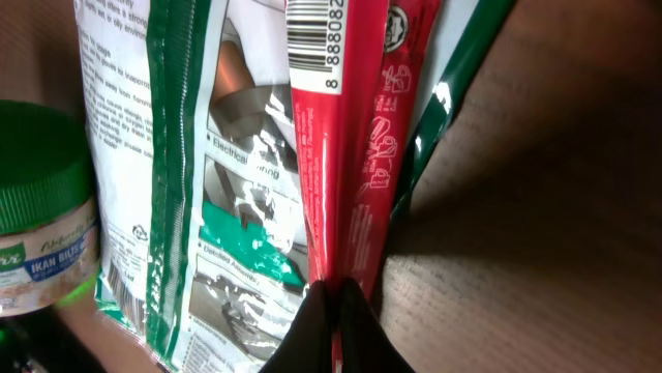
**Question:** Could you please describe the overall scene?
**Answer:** Red packaging bearing a barcode lies across white and green printed packaging on a brown surface. A jar with a green lid is partly visible at the left edge, and the dark tips of a gripper extend from the bottom of the view.

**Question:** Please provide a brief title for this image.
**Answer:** Gripper at Red Packaging

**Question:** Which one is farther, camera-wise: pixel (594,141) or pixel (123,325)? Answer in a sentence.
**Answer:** The farther one is pixel (123,325).

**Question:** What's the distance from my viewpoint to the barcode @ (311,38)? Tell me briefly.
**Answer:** Looks like 6.6 centimeters.

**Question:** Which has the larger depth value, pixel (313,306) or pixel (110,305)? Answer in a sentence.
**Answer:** It's pixel (110,305).

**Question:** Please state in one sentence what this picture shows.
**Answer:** The picture shows the dark tips of a gripper at a piece of red packaging, with white and green printed packaging and a green-lidded jar nearby.

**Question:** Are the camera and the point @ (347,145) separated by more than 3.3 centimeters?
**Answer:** yes

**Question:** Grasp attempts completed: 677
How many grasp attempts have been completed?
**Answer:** 677 grasp attempts

